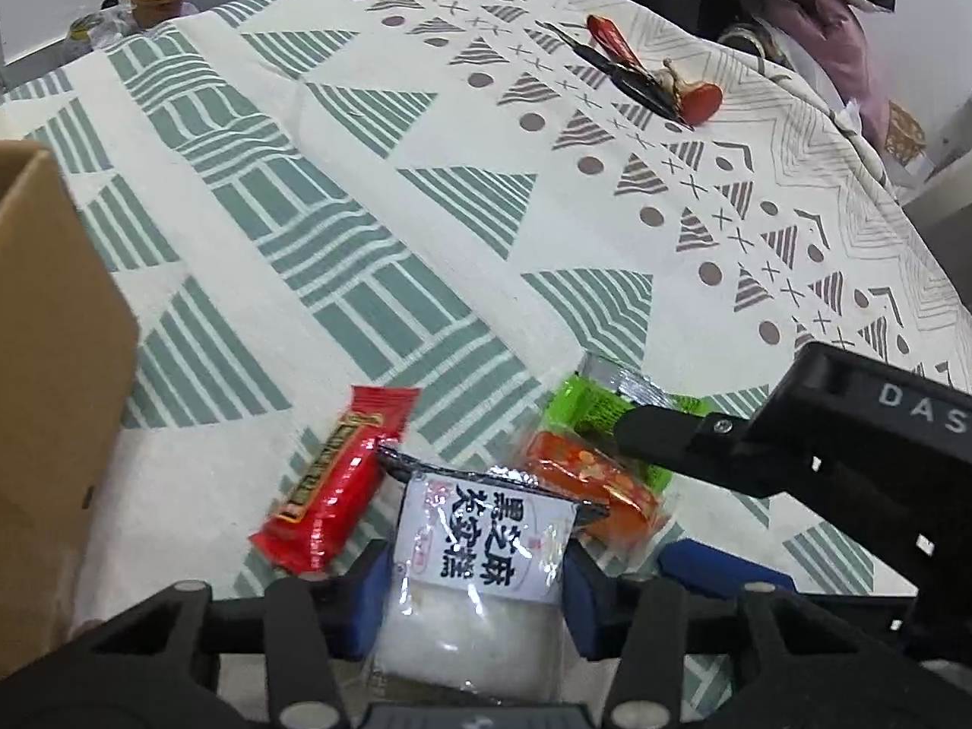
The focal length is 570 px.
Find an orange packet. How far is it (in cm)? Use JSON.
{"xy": [585, 479], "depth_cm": 17.8}
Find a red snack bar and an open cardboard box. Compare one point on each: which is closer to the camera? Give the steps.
Red snack bar: pixel (332, 479), depth: about 16.2 cm
Open cardboard box: pixel (4, 366), depth: about 8.5 cm
Compare the depths: 8.5 < 16.2
Closer: open cardboard box
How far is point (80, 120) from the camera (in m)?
0.210
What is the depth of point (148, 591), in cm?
14.0
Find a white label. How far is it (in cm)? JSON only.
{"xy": [479, 556], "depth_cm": 13.0}
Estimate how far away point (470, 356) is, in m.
0.211
